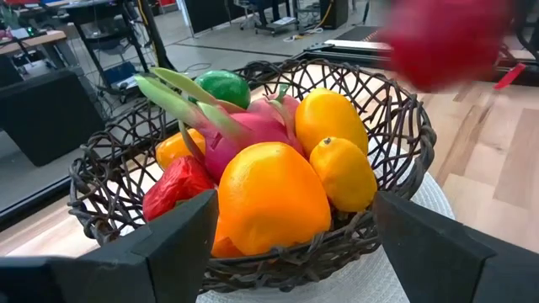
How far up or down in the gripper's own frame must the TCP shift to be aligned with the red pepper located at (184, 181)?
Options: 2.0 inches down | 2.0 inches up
2.0 inches down
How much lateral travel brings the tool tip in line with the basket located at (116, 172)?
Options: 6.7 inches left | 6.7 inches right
6.7 inches left
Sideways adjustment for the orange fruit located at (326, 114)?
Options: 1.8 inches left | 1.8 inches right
1.8 inches right
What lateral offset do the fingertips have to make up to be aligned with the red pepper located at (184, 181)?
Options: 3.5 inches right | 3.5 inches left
3.5 inches left
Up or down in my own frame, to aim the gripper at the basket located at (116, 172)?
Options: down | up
down
